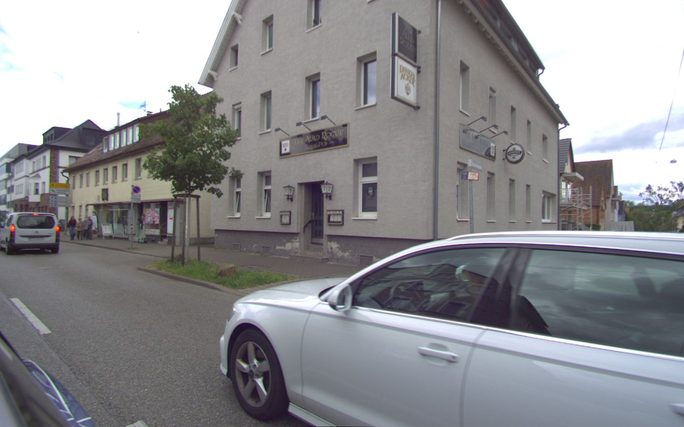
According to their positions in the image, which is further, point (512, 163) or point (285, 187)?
point (512, 163)

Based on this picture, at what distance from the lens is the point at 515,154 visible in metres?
14.2

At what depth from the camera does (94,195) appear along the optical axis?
96.3 ft

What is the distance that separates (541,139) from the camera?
781 inches

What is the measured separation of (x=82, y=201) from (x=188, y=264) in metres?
27.4

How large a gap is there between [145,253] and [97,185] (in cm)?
1679

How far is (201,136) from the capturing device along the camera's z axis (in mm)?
10484

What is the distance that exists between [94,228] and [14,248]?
54.1 ft

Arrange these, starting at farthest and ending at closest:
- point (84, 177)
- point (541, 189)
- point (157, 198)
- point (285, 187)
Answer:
point (84, 177), point (157, 198), point (541, 189), point (285, 187)

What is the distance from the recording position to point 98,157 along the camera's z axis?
29.2m

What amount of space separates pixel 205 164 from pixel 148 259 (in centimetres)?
564

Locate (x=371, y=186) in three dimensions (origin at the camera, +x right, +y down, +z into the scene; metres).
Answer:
(1.08, -0.78, 11.15)

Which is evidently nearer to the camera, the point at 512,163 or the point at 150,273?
the point at 150,273

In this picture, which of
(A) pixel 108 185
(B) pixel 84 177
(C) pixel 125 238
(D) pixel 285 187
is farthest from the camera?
(B) pixel 84 177

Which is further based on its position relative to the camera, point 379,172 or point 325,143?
point 325,143

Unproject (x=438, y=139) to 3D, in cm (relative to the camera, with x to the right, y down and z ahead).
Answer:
(278, -192, 968)

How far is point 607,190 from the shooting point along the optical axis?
2287 inches

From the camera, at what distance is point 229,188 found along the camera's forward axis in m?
16.1

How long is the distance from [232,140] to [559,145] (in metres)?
22.1

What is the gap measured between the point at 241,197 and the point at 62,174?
3672 centimetres

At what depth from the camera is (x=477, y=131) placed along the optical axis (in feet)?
39.7

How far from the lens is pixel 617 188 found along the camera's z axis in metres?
72.3

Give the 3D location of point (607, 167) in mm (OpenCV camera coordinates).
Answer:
(46651, -7558, 61192)
